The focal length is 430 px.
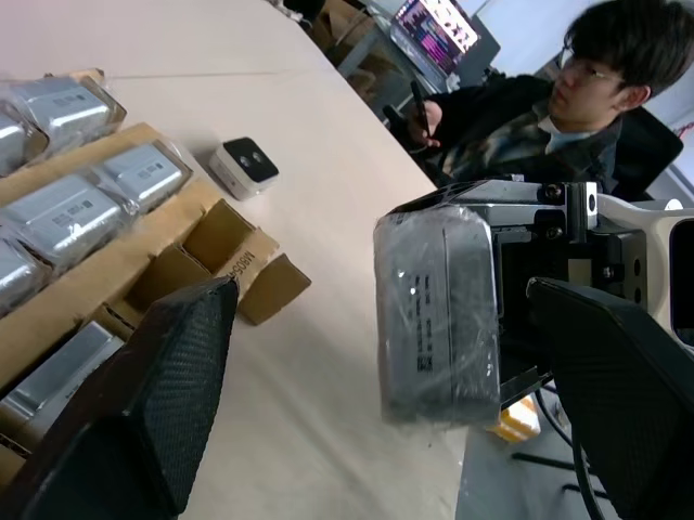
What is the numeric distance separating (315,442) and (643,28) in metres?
0.920

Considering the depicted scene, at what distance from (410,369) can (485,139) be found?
101.8 centimetres

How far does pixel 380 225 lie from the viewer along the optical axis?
3.78 inches

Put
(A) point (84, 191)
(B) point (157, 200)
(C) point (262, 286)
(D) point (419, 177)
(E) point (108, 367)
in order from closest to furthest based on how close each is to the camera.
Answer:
(E) point (108, 367)
(A) point (84, 191)
(B) point (157, 200)
(C) point (262, 286)
(D) point (419, 177)

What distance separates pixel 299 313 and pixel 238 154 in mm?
128

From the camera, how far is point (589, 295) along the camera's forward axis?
0.083 meters

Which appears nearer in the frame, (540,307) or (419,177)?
(540,307)

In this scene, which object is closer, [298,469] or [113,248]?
[113,248]

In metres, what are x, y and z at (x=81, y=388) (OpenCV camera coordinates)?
(-0.038, 0.018, 0.061)

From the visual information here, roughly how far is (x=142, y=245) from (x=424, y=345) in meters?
0.151

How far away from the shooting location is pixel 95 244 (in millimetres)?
175

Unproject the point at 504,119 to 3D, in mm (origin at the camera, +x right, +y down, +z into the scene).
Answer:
(371, -337, 1002)

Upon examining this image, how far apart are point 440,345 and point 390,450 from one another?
0.729 ft

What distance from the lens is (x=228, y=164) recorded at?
0.315 metres

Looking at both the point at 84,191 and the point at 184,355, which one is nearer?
the point at 184,355

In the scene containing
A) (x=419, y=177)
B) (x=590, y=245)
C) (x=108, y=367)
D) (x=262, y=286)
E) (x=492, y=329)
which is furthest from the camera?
(x=419, y=177)

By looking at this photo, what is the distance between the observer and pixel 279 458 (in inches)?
8.80

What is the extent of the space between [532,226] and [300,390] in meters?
0.176

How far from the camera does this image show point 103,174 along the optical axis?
18.5 centimetres

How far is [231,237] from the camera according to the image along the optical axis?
24.2 centimetres

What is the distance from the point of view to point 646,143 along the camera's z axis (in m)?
0.929

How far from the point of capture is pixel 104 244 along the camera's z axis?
0.589 feet

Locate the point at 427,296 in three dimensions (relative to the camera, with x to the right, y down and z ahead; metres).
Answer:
(0.017, 0.007, 0.091)
